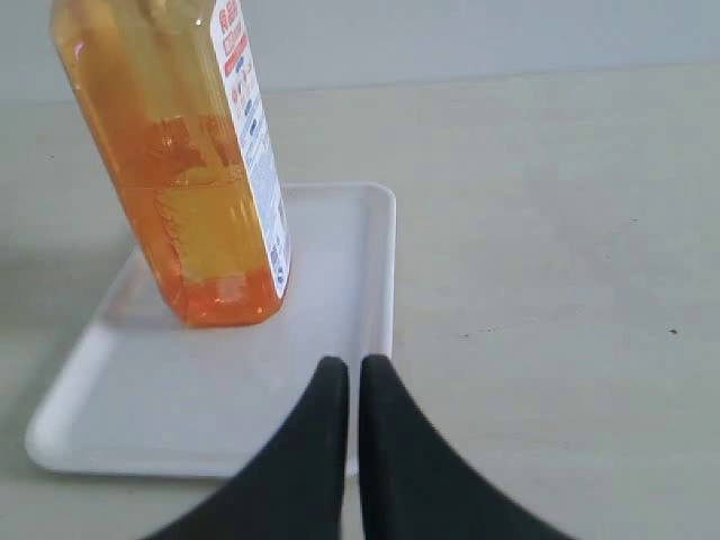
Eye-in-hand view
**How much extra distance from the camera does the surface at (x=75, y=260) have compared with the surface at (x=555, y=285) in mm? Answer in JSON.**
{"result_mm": 67}

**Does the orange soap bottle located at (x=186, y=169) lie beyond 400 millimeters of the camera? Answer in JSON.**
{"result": false}

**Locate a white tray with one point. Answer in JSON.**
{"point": [170, 394]}

